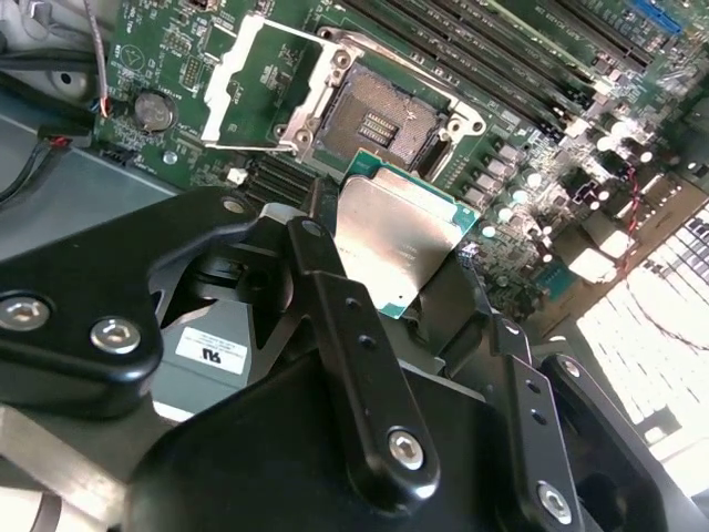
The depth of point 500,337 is 11 centimeters.
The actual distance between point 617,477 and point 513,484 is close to 4 centimeters.
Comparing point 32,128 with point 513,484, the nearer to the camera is point 513,484.
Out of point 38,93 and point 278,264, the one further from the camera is point 38,93.
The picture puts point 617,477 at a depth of 9 centimeters.
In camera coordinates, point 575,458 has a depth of 10 centimeters.
